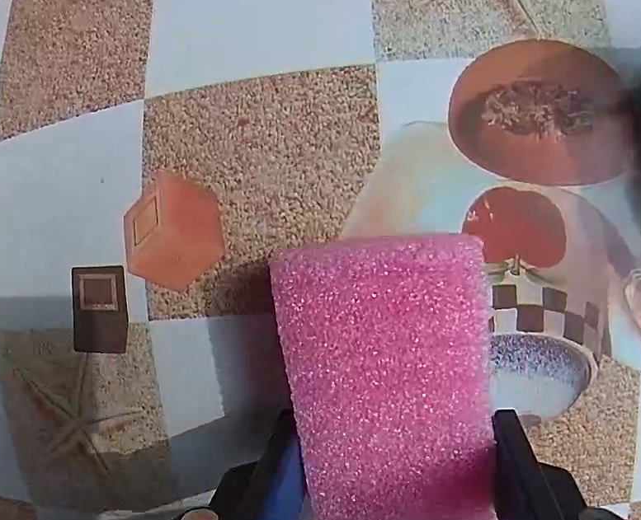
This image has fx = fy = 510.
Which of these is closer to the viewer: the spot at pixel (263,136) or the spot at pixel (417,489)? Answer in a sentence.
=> The spot at pixel (417,489) is nearer.
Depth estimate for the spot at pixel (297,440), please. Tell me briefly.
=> Maybe 10.6 centimetres.
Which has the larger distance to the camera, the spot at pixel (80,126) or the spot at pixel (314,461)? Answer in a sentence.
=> The spot at pixel (80,126) is deeper.
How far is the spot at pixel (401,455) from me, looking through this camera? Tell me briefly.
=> 10.1 centimetres or so.
